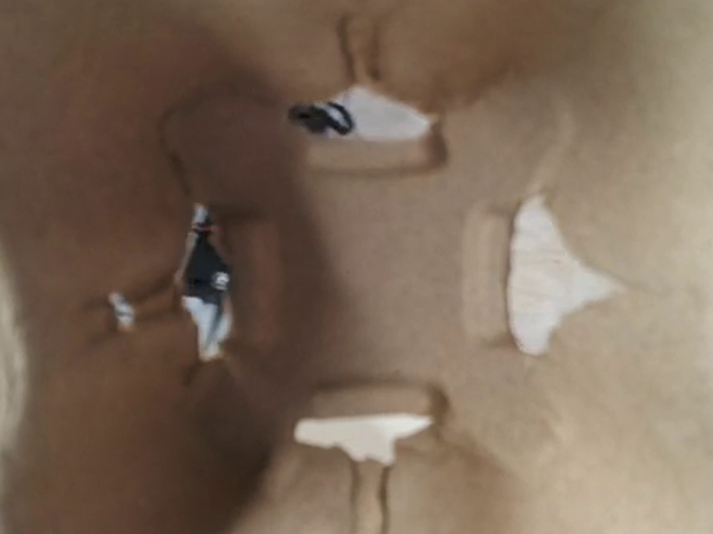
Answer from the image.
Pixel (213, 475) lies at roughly 110mm from the camera.
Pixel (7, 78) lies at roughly 83mm from the camera.
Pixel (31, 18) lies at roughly 81mm from the camera.
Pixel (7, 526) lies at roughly 83mm from the camera.
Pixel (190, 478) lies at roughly 107mm from the camera.
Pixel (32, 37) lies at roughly 83mm from the camera.
